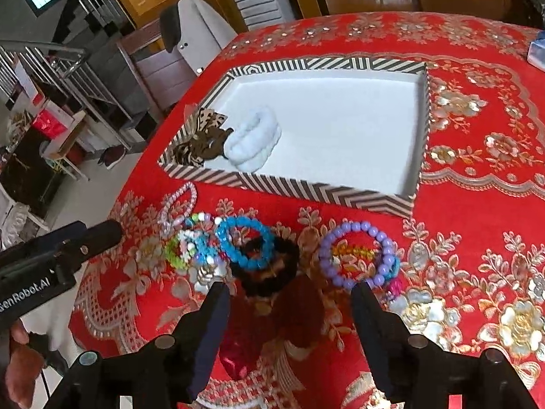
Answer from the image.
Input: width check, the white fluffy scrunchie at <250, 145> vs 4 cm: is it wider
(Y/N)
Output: Y
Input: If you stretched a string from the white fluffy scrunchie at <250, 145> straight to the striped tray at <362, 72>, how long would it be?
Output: approx 20.5 cm
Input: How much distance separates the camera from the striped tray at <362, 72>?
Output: Looks like 34.1 cm.
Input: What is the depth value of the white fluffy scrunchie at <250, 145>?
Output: 29.2 cm or so.
